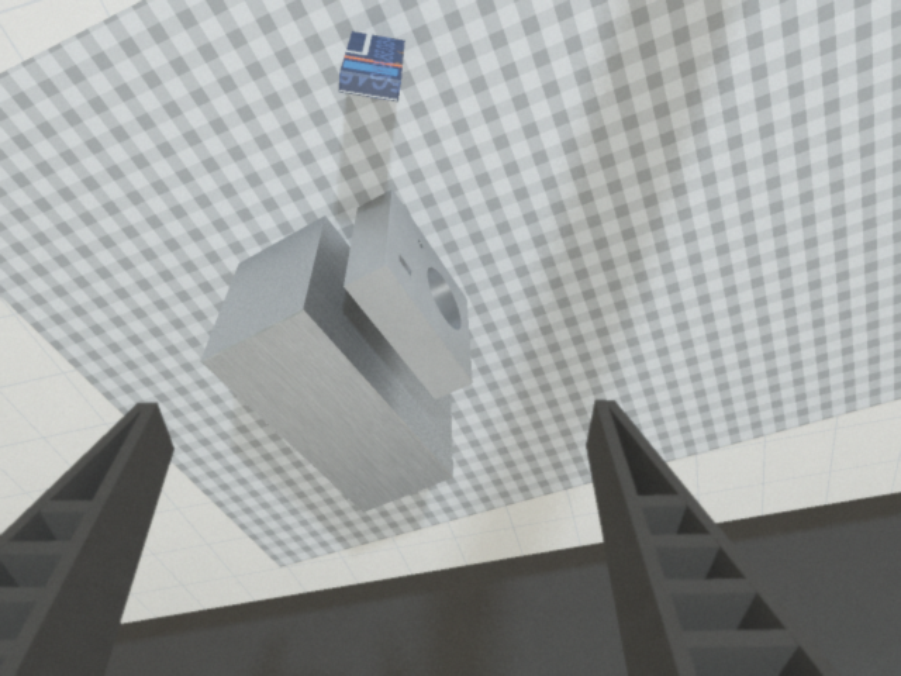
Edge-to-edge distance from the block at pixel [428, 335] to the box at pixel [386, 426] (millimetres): 15
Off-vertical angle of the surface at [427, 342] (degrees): 90
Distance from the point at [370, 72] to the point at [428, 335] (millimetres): 115
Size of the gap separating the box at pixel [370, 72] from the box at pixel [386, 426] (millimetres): 83
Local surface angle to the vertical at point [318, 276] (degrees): 0
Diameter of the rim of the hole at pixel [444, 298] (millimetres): 35
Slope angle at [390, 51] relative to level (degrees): 90
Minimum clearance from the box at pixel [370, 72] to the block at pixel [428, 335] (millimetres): 63
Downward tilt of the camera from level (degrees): 51
